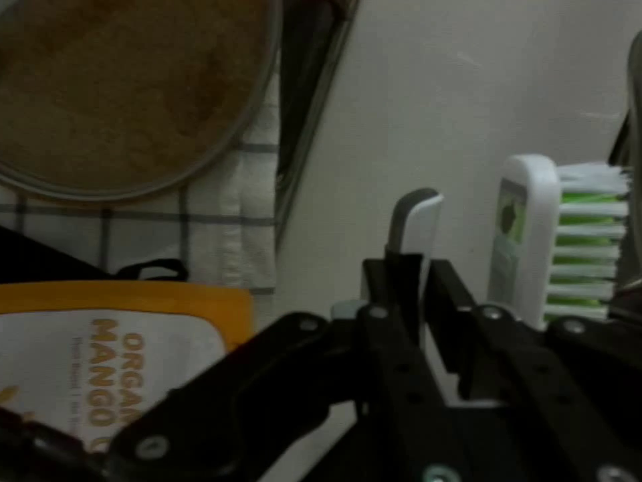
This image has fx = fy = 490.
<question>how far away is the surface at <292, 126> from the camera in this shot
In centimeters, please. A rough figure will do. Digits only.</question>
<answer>28</answer>
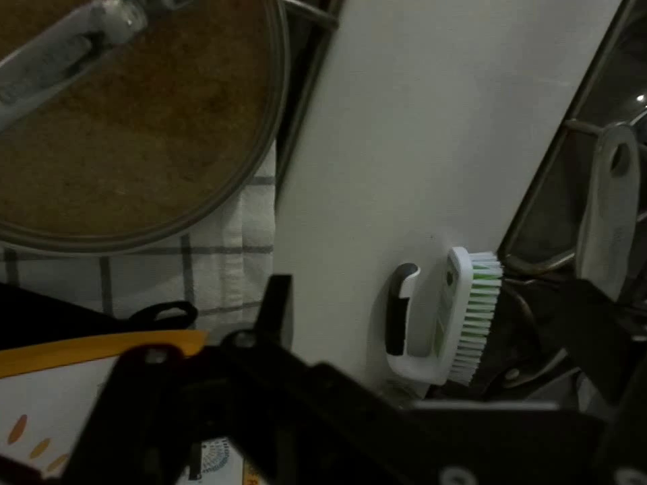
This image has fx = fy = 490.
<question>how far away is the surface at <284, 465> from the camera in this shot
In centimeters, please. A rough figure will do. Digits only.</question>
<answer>10</answer>
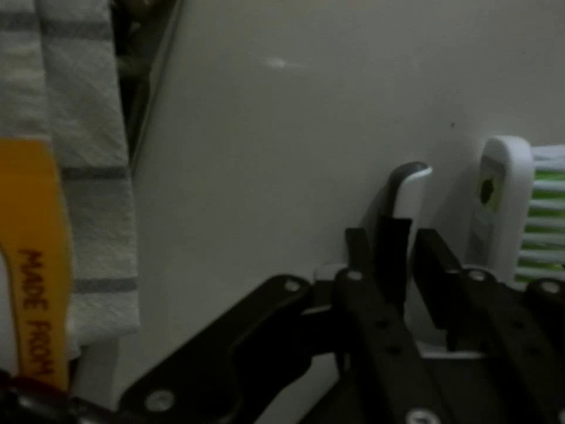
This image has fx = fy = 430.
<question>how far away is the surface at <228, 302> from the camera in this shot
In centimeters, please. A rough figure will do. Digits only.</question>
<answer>19</answer>
